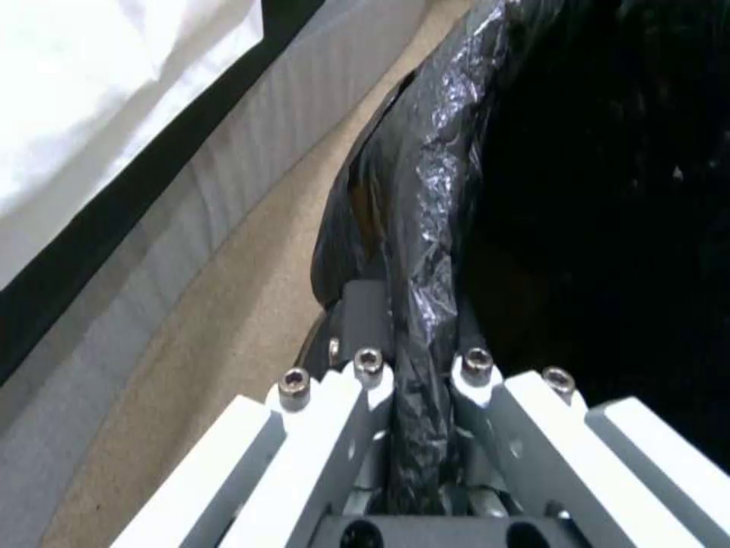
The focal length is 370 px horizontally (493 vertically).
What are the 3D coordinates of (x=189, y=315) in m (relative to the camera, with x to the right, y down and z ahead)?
(-0.259, 0.044, 0.550)

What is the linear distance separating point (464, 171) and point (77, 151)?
0.23 meters

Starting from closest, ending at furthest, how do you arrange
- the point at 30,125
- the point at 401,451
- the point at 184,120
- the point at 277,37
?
the point at 401,451 < the point at 30,125 < the point at 184,120 < the point at 277,37

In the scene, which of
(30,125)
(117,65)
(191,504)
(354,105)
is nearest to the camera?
(191,504)

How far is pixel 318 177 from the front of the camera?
70.6cm

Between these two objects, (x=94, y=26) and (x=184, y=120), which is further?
(x=184, y=120)

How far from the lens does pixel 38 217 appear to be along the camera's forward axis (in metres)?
0.21

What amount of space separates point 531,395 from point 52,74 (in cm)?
25.7

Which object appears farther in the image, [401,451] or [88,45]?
[88,45]

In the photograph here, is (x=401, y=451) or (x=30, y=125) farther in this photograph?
(x=30, y=125)

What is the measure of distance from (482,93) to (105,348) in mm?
494

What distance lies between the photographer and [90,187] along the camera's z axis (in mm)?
236

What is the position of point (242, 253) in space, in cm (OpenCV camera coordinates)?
(-20.0, -2.7, 60.9)

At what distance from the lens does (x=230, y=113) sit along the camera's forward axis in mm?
508

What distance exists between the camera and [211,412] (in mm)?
486

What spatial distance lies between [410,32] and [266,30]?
583mm

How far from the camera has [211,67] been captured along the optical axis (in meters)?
0.33

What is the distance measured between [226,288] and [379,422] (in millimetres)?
530

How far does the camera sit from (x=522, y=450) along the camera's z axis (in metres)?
0.08

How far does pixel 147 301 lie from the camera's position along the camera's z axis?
0.49m

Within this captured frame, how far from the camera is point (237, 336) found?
0.54 metres

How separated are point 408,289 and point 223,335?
0.50m

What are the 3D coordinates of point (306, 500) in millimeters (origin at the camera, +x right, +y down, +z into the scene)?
(-10, 28, 63)
